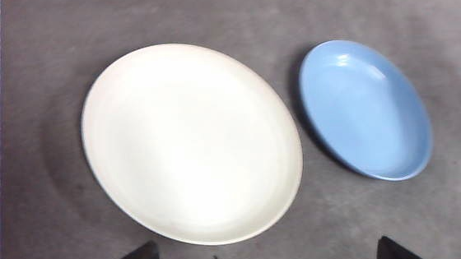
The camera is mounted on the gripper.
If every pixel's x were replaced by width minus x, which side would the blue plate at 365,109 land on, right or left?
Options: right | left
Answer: left
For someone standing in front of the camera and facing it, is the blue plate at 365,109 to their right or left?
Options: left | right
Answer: left
